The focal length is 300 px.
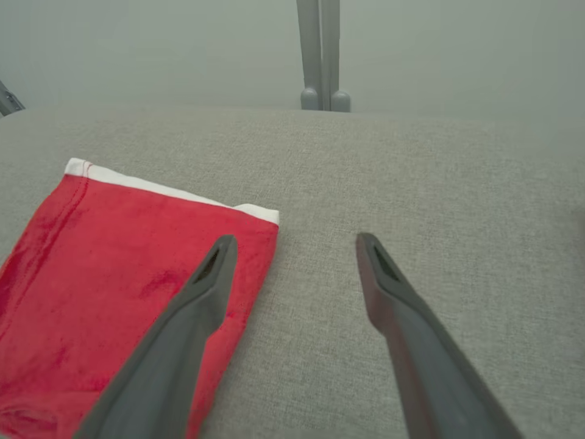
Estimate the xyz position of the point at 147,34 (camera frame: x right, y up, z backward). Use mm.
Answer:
(-324, 413, -649)

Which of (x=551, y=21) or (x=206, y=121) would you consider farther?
(x=551, y=21)

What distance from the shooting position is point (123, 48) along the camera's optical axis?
2.266ft

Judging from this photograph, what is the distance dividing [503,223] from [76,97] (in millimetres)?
1082

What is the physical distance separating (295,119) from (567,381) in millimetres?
322

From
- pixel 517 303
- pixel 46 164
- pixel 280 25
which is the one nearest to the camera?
pixel 517 303

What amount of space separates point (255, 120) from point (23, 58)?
89.8 centimetres

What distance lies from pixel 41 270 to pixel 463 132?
38.3cm

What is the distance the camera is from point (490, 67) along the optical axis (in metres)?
0.52

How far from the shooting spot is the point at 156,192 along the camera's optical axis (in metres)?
0.21

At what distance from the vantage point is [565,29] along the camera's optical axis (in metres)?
0.44

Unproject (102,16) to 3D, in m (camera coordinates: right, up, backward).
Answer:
(-0.423, 0.454, -0.638)

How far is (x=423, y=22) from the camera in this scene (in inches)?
19.42

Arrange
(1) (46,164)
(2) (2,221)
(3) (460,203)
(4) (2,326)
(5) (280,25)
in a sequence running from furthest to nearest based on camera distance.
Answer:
1. (5) (280,25)
2. (1) (46,164)
3. (2) (2,221)
4. (3) (460,203)
5. (4) (2,326)

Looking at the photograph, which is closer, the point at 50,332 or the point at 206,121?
the point at 50,332

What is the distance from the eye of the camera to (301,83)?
25.40 inches

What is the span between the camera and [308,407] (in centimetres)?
16.9

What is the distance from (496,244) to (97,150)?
0.41m

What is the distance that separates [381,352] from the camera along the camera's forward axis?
182mm

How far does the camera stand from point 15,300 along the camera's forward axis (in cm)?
17.4

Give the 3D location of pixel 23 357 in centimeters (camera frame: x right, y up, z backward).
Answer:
(-15.3, -7.9, -16.1)

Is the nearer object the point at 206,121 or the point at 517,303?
the point at 517,303

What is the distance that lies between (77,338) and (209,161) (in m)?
0.20
